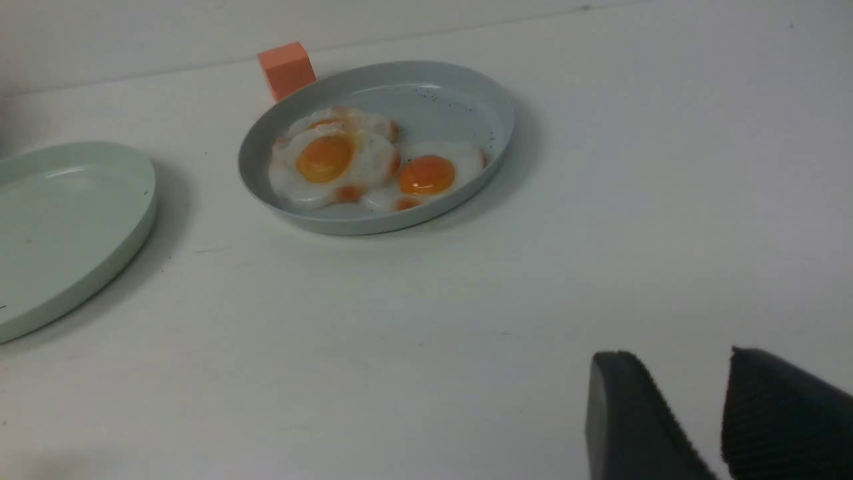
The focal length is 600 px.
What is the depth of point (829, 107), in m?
0.389
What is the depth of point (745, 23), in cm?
48.5
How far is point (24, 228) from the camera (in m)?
0.417
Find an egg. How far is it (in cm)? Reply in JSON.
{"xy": [326, 163], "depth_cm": 39.1}
